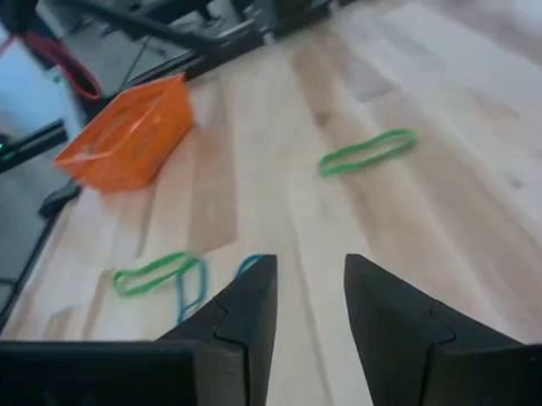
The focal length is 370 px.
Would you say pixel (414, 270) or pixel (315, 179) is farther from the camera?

pixel (315, 179)

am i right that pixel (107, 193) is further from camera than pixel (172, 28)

No

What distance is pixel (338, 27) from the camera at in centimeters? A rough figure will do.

50

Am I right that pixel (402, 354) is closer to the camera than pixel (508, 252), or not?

Yes

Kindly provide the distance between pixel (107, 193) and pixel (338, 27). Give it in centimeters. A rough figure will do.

37

